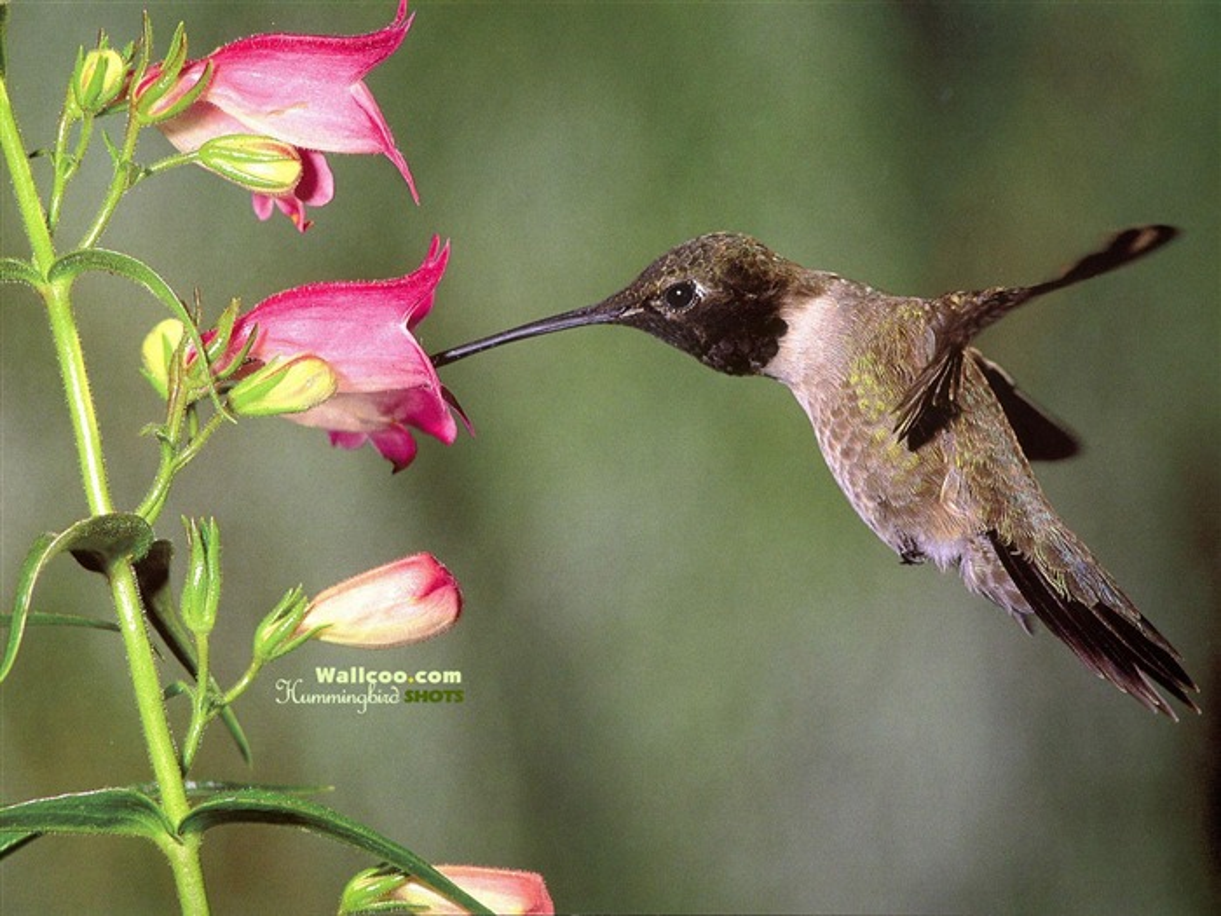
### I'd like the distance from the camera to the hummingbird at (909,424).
about 8.0in

